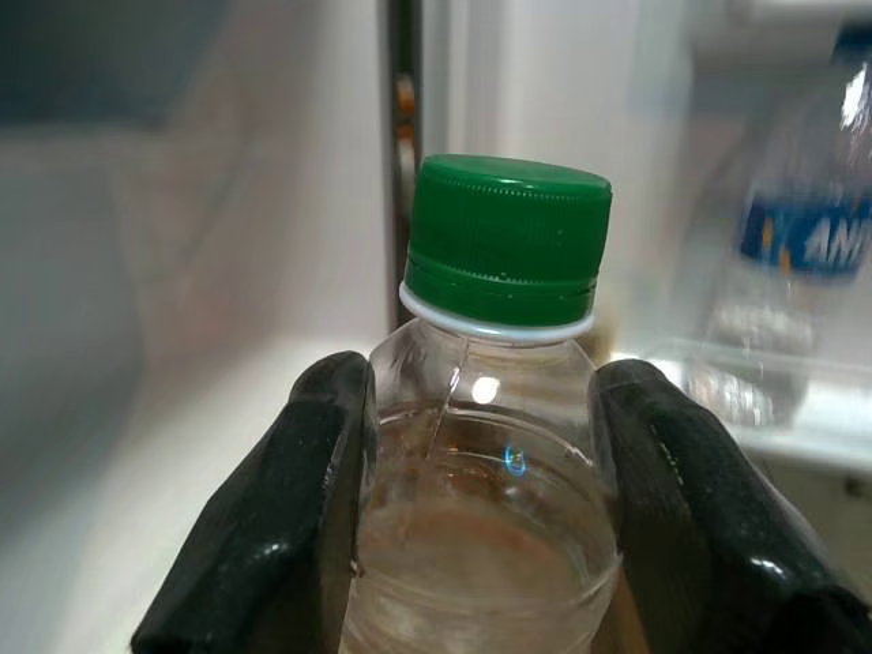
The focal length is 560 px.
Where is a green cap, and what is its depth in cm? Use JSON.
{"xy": [507, 241], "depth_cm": 7.3}
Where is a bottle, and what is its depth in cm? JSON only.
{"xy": [470, 585], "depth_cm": 10.1}
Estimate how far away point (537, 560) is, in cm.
9.8
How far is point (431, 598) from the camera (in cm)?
10.1
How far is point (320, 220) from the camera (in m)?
0.396
